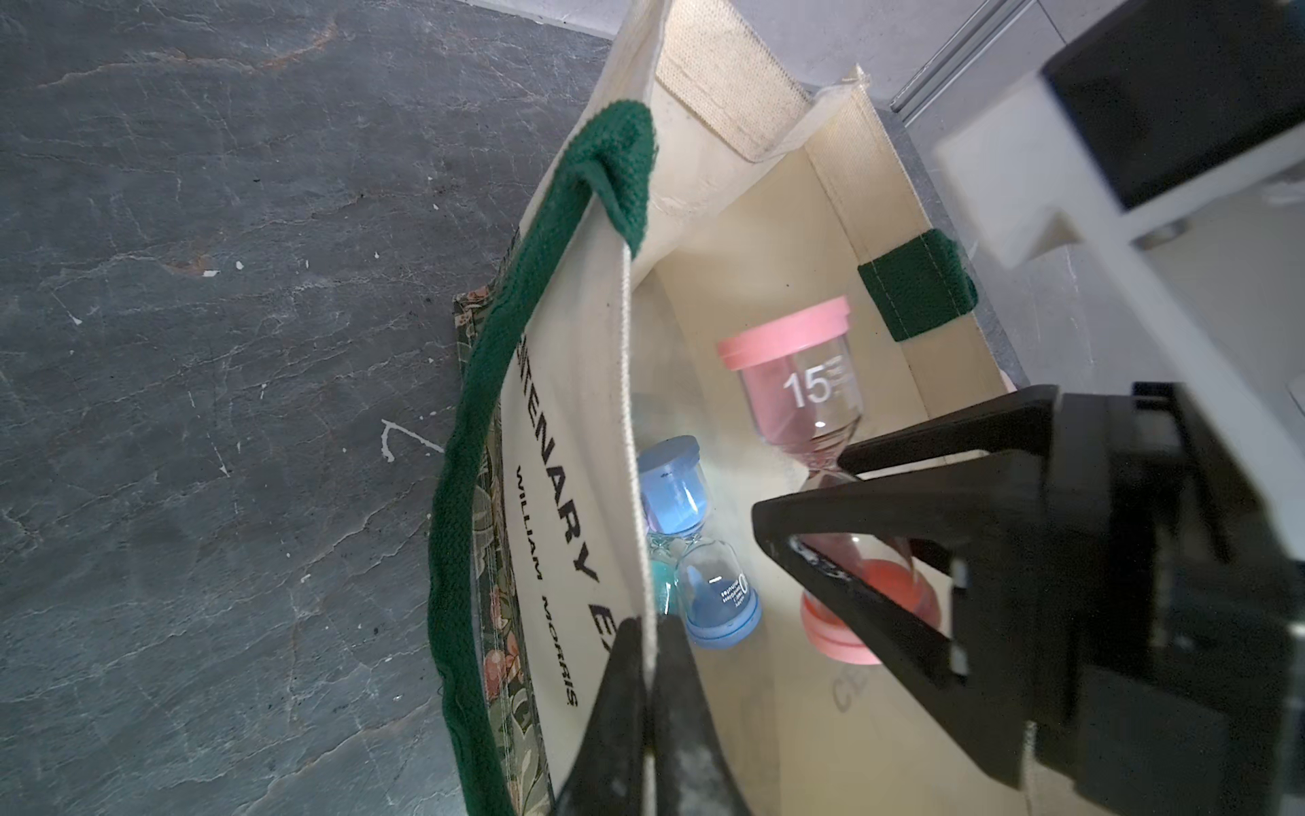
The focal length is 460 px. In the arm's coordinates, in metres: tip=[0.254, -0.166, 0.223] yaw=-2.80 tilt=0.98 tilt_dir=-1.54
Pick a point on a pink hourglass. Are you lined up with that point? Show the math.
Pink hourglass: at (804, 375)
Where the gripper would land, going straight down: (505, 638)
Gap right in the image ≈ 0.054 m
Gap up in the image ≈ 0.071 m
Image right, in the arm's axes = (cos(yaw), sin(yaw)) = (cos(-2.80), sin(-2.80)) = (-0.942, -0.335)
Image up, in the arm's axes = (-sin(yaw), cos(yaw)) = (0.335, -0.942)
Move = gap right · image right + gap up · image up = 0.054 · (-0.942, -0.335) + 0.071 · (0.335, -0.942) = (-0.027, -0.085) m
New position = tip + move = (0.254, -0.166) + (-0.027, -0.085) = (0.227, -0.251) m
Length of the move = √((-0.027)² + (-0.085)²) = 0.089 m
Lined up (within 0.02 m)? 0.089 ≥ 0.02, so no
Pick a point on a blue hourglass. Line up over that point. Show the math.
Blue hourglass: at (712, 587)
Where the gripper would land, going straight down: (505, 638)
Gap right in the image ≈ 0.101 m
Gap up in the image ≈ 0.024 m
Image right, in the arm's axes = (cos(yaw), sin(yaw)) = (cos(-2.80), sin(-2.80)) = (-0.942, -0.335)
Image up, in the arm's axes = (-sin(yaw), cos(yaw)) = (0.335, -0.942)
Move = gap right · image right + gap up · image up = 0.101 · (-0.942, -0.335) + 0.024 · (0.335, -0.942) = (-0.087, -0.056) m
New position = tip + move = (0.254, -0.166) + (-0.087, -0.056) = (0.167, -0.222) m
Length of the move = √((-0.087)² + (-0.056)²) = 0.103 m
Lined up before moving (within 0.02 m)? 0.103 ≥ 0.02, so no
